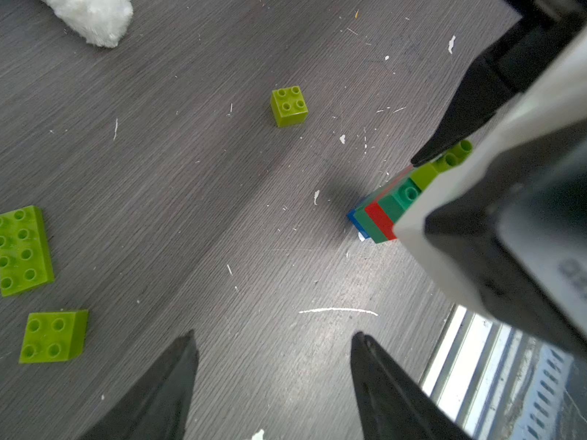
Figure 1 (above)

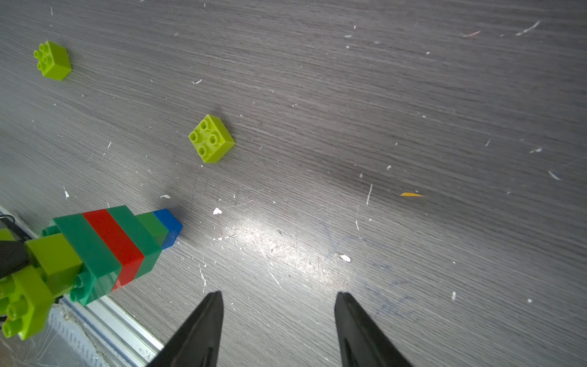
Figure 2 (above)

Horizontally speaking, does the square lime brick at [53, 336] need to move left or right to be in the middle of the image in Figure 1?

right

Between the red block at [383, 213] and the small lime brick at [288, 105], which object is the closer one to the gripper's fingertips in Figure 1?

the red block

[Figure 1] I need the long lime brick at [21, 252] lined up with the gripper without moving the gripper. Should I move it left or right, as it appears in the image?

right

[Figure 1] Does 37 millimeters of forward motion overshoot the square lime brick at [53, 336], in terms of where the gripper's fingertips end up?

no

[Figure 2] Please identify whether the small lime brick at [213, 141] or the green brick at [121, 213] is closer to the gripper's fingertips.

the small lime brick

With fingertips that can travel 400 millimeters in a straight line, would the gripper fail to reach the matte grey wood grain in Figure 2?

no

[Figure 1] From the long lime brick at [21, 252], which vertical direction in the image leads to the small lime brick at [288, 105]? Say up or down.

up

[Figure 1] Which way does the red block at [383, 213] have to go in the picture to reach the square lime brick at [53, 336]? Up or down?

down

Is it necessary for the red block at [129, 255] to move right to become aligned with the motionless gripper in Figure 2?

yes

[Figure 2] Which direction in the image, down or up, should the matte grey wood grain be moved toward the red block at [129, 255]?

down

